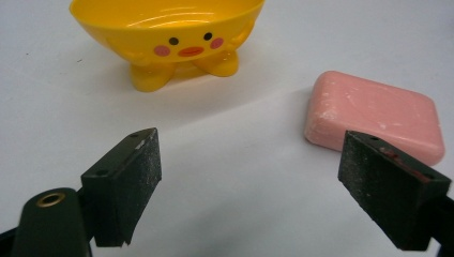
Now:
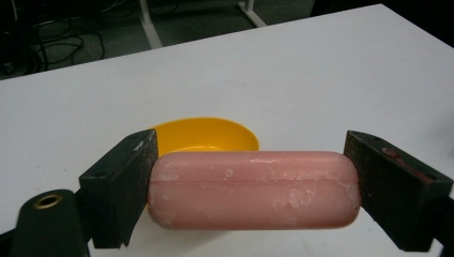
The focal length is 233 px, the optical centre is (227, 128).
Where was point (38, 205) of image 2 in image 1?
on the gripper
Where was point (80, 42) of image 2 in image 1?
hidden
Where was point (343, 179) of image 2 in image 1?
moved
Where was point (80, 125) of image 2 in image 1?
[48, 17]
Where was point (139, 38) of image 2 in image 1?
hidden
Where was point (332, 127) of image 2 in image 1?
[346, 19]
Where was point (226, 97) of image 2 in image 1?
out of view
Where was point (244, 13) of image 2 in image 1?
out of view
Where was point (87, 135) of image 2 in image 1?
[56, 25]
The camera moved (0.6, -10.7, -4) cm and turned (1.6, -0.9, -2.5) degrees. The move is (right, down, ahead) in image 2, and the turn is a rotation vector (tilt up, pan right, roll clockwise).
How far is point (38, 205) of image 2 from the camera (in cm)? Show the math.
Match in image 1: it moves with the camera, so can't triangulate
Depth by eye ≈ 6.0 cm
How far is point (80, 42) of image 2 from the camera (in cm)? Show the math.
Match in image 1: hidden, so can't triangulate
Depth by eye ≈ 148.2 cm
